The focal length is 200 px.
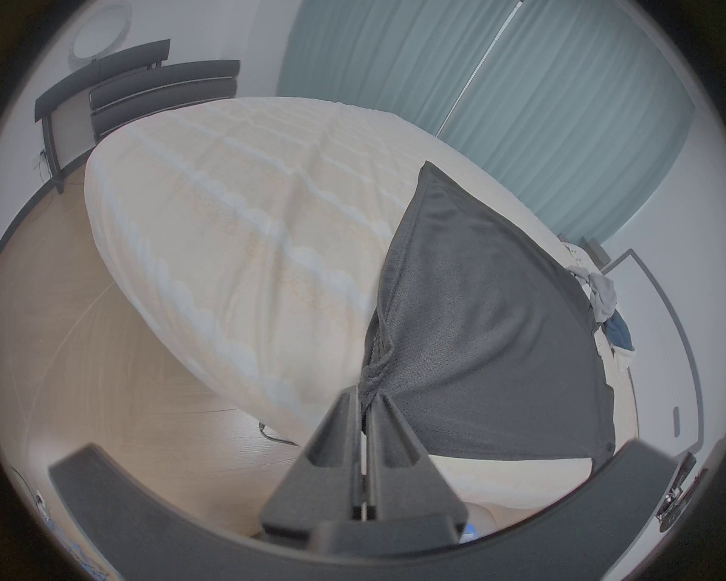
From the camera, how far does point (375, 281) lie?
0.450 ft

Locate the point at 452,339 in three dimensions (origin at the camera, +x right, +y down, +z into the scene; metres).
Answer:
(0.064, 0.035, 0.129)

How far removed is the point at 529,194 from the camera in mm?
1118

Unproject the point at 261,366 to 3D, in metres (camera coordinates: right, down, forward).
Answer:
(-0.053, 0.040, 0.094)

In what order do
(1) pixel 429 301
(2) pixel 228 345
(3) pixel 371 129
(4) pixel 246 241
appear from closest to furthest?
1. (2) pixel 228 345
2. (4) pixel 246 241
3. (1) pixel 429 301
4. (3) pixel 371 129

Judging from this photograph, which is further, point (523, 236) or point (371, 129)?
point (371, 129)

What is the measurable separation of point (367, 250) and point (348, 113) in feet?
2.046

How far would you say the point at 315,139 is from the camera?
0.244 meters

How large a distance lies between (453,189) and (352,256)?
0.286 meters

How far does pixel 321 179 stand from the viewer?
187 millimetres

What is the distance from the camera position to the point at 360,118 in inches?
19.31

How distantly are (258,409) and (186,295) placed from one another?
0.080 metres

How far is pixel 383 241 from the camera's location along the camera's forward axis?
166 millimetres

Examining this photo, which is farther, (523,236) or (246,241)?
(523,236)

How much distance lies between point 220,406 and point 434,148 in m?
1.027

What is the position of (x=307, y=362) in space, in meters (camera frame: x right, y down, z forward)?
(-0.030, 0.039, 0.100)

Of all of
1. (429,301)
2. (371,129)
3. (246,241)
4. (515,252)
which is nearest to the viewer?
(246,241)

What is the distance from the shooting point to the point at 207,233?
0.107 m

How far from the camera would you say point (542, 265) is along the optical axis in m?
0.286

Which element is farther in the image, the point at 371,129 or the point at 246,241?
the point at 371,129

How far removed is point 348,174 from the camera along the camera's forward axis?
21.3cm

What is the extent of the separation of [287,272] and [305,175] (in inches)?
4.83

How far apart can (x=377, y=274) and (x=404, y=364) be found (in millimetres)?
65
